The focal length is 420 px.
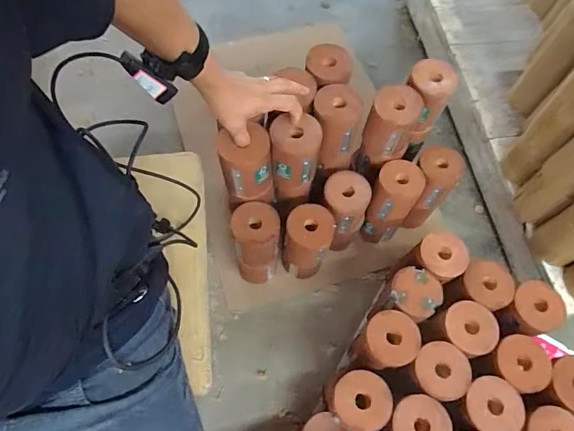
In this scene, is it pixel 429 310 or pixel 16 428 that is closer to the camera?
pixel 16 428

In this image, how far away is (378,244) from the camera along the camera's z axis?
0.872m

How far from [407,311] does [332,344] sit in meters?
0.211

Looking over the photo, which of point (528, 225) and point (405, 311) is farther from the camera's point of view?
point (528, 225)

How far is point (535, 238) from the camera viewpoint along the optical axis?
2.582 ft

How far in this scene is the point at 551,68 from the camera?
0.839 m

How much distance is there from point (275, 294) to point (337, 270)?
0.439 ft

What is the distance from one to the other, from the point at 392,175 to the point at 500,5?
0.664 metres

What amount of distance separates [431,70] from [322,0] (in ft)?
1.966

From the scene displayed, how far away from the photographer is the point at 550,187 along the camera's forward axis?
72.7 centimetres

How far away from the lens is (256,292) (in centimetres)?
83.0

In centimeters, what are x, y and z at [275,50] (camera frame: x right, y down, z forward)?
(-3.2, -44.6, 113.6)

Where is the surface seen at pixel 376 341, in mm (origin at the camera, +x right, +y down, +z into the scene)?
(130, 183, 611)

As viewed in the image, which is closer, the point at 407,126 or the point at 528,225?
the point at 407,126

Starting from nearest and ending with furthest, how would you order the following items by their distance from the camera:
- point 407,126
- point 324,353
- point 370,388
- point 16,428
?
point 16,428 < point 370,388 < point 407,126 < point 324,353

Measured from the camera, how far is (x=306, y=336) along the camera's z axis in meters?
0.798

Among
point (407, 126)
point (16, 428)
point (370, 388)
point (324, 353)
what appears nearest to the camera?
point (16, 428)

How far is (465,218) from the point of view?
936 millimetres

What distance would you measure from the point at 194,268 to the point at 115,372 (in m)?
0.222

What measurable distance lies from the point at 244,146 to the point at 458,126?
567mm

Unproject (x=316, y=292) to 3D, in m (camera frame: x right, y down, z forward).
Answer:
(0.058, 0.151, 0.831)

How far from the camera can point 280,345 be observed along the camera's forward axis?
78.9 cm

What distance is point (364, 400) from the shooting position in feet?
1.899
